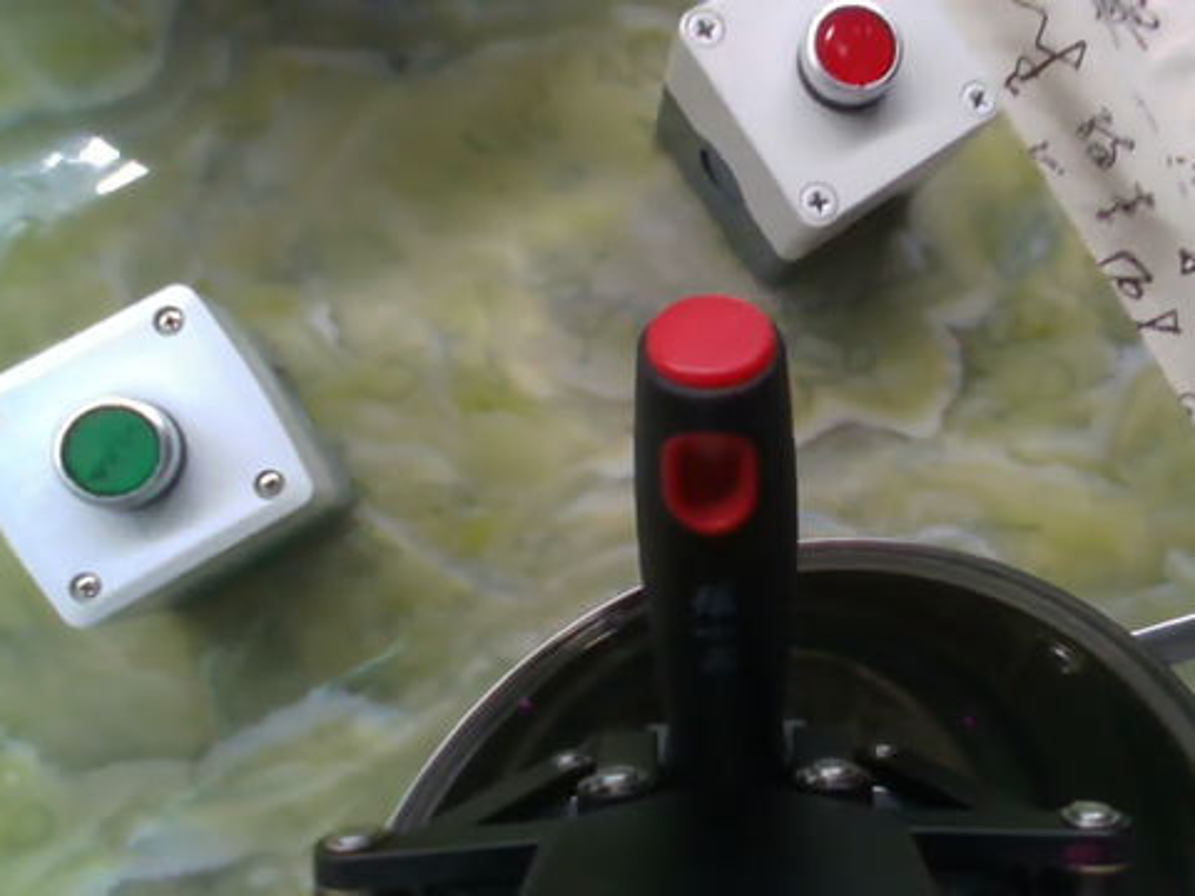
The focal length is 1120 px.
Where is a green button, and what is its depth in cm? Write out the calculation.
Pixel: (115, 439)
Edges: (112, 406), (112, 496)
Apparent size = 496 − 406 = 90 px
Actual size ≈ 2.3 cm
Depth = focal length × actual size / apparent size = 1120 × 2.3 / 90 = 28.6 cm
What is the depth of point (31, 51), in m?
0.37
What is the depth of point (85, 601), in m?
0.30
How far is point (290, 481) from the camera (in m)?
0.31
